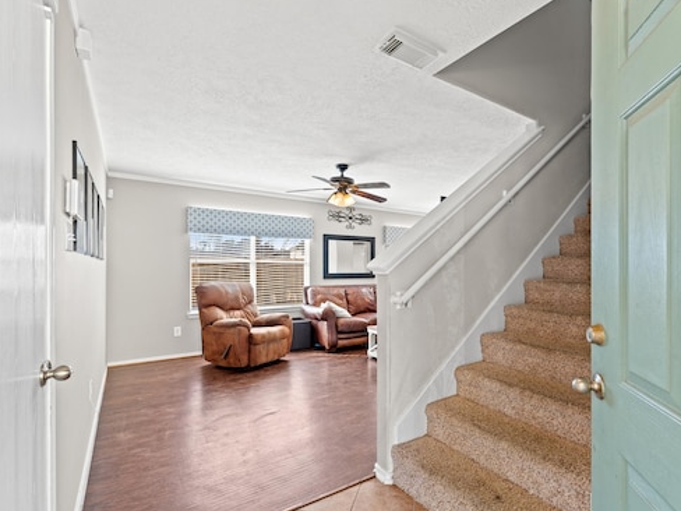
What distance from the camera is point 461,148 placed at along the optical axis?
390 centimetres

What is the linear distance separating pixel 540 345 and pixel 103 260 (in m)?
3.90

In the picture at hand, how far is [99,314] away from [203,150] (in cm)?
179

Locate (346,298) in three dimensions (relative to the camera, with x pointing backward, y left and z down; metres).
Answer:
(-6.33, -0.14, 0.71)

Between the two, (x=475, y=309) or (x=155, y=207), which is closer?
(x=475, y=309)

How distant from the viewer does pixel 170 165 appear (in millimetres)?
4638

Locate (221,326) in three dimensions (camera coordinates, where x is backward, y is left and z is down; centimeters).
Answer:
(-451, 132, 81)

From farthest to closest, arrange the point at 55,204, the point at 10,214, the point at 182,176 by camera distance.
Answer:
the point at 182,176 > the point at 55,204 > the point at 10,214

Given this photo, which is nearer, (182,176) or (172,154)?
(172,154)

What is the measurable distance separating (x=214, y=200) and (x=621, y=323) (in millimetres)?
5497

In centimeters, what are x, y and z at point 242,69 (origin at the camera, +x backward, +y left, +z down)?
(-241, 57, -112)

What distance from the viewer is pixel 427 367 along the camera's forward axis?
2064 millimetres

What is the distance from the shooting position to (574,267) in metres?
2.29

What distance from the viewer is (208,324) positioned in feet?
15.3

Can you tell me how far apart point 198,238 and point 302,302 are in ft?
6.20

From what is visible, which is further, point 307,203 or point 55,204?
point 307,203

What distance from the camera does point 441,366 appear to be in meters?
2.10

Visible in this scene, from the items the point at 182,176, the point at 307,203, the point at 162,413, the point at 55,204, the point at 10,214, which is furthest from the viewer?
the point at 307,203

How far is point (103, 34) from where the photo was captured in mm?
2103

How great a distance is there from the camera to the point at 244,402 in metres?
3.41

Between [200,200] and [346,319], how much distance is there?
262 cm

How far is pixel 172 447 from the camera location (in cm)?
260

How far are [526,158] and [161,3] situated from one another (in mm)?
2257
